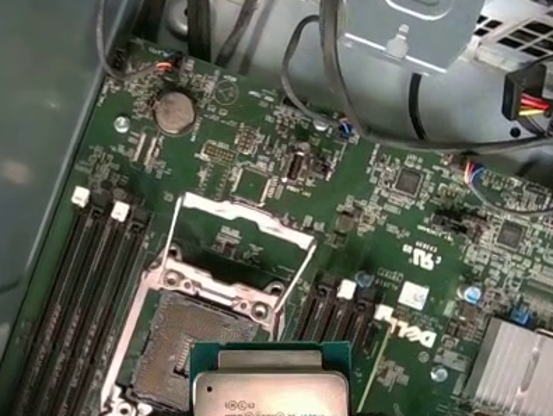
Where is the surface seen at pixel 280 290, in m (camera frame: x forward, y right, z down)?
(0.283, 0.002, 0.042)

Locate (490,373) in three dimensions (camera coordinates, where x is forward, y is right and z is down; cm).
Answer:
(28.2, 10.5, 8.1)

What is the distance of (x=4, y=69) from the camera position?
6.78 inches

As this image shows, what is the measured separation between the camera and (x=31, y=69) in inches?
7.58

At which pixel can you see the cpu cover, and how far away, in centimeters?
[247,219], 28.1 centimeters

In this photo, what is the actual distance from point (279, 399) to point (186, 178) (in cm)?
15.3

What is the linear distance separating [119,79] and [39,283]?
11.1 centimetres

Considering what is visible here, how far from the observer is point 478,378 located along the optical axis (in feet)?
0.926

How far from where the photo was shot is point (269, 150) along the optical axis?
280mm

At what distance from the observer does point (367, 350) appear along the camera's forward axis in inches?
11.14

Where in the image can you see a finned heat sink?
[524, 371]

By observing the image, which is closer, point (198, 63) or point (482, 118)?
point (198, 63)

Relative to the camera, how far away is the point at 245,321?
0.912 ft

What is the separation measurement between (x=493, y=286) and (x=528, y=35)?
0.125m

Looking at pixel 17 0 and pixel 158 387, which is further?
pixel 158 387

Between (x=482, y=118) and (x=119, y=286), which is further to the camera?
(x=482, y=118)

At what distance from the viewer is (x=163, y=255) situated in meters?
0.274

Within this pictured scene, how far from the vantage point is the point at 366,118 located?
0.293 metres

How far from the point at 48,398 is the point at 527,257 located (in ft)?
0.836
